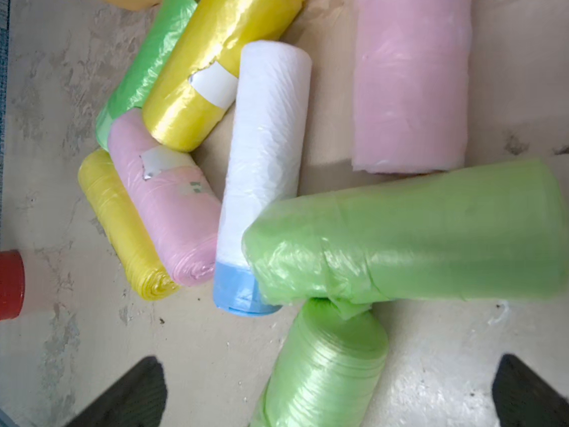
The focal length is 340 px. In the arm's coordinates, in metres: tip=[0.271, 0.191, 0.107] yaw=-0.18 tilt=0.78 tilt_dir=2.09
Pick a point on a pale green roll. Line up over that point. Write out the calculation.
Pale green roll: at (316, 391)
Where the gripper would land: (429, 312)
Offset right in the picture ~ -0.040 m
Offset up in the picture ~ -0.030 m
Picture right, in the arm's axes = (cos(yaw), sin(yaw)) = (cos(-0.18), sin(-0.18)) = (0.984, -0.179)
Picture up, in the arm's axes = (-sin(yaw), cos(yaw)) = (0.179, 0.984)
Move = offset right * picture right + offset up * picture up = -0.040 * (0.984, -0.179) + (-0.030) * (0.179, 0.984) = (-0.045, -0.022) m
Goal = tip + move = (0.271, 0.191) + (-0.045, -0.022) = (0.226, 0.169) m
Length of the move = sqrt((-0.045)**2 + (-0.022)**2) = 0.050 m
Lined up to begin with (within 0.02 m)? 0.050 >= 0.02, so no
